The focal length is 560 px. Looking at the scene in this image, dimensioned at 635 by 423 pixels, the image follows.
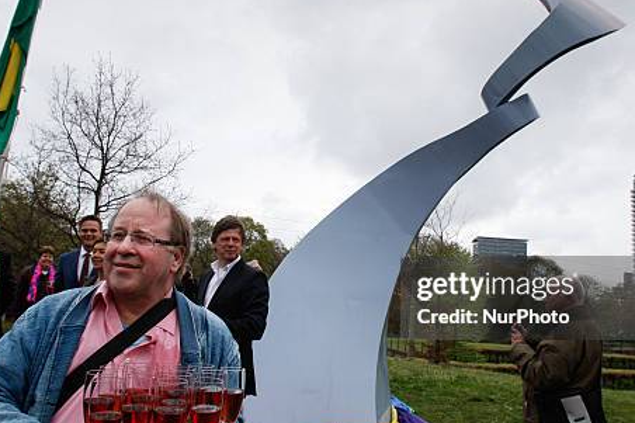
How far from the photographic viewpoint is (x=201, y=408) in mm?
1299

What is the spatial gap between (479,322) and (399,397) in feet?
8.79

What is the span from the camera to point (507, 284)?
6087 mm

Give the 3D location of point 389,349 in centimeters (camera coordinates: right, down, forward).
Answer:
(250, 476, 1929)

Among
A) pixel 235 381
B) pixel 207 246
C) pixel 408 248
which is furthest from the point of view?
pixel 207 246

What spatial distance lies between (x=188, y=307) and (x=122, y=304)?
20 cm

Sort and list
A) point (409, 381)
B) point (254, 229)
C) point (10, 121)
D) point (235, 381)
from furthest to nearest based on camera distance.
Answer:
point (254, 229) > point (409, 381) > point (10, 121) > point (235, 381)

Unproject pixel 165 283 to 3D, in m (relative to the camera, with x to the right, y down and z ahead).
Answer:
(-0.49, 0.23, 1.80)

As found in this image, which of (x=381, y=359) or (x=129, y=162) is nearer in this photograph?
(x=381, y=359)

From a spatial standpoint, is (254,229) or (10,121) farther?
(254,229)

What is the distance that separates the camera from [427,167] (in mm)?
6480

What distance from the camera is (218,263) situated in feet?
15.8

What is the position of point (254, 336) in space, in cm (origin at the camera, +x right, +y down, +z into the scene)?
(-50, 99, 444)

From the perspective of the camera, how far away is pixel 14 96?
24.8 feet

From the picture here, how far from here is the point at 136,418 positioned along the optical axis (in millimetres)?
1253

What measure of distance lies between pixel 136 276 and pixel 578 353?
2.66m

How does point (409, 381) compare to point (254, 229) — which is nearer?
point (409, 381)

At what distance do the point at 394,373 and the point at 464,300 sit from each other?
22.2ft

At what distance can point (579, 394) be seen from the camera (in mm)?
3256

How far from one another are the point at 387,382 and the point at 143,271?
17.8ft

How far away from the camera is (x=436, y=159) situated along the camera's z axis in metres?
6.48

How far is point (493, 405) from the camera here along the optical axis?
933 cm

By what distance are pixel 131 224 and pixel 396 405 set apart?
6.23m
